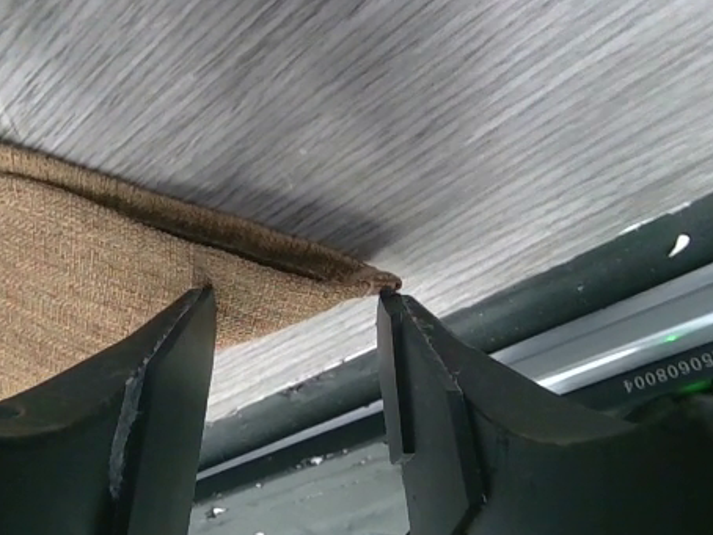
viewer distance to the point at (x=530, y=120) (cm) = 12.8
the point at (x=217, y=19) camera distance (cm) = 11.2
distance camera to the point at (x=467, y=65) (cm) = 11.9
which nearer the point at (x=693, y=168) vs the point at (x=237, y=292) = point at (x=693, y=168)
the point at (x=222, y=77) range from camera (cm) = 12.0
